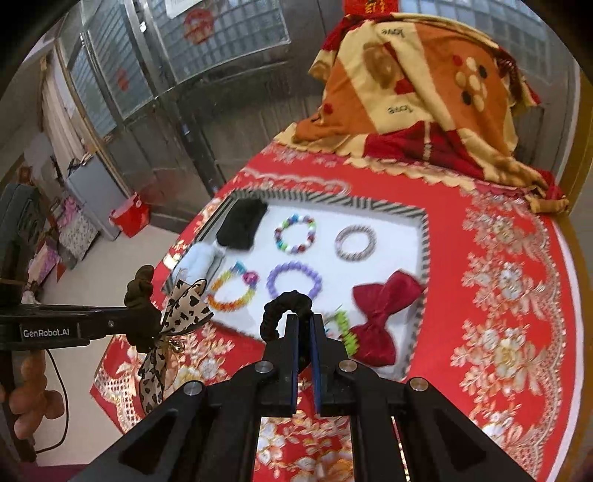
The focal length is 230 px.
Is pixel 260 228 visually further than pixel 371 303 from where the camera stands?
Yes

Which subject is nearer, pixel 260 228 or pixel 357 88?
pixel 260 228

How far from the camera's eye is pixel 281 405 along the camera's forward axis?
0.06m

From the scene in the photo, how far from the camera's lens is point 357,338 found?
0.22m

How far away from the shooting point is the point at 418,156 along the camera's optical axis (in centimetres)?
39.5

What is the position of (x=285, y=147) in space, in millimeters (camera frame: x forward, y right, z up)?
(541, -36, 302)

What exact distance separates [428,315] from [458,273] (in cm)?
8.1

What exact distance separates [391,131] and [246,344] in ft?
1.72

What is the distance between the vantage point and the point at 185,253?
32.2 centimetres

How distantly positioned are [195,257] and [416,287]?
289mm

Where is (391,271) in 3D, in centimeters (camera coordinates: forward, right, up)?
(27.4, 11.8, -1.0)

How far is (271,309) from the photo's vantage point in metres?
0.14

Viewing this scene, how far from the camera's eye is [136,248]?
1833 millimetres

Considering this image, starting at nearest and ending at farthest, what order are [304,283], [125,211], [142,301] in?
[142,301]
[304,283]
[125,211]

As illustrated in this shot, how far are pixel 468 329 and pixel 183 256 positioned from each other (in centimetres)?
40.4

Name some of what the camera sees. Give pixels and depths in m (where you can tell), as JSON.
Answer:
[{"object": "silver bracelet", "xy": [356, 241]}, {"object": "thin black scrunchie", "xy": [285, 304], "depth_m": 0.129}, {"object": "multicolour bead bracelet", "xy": [295, 234]}, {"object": "purple bead bracelet", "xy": [295, 280]}, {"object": "red bow", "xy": [382, 315], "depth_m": 0.222}, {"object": "rainbow bracelet", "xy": [232, 287]}]

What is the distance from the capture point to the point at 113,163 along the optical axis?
1.69m

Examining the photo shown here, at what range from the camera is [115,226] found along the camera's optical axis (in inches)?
79.82
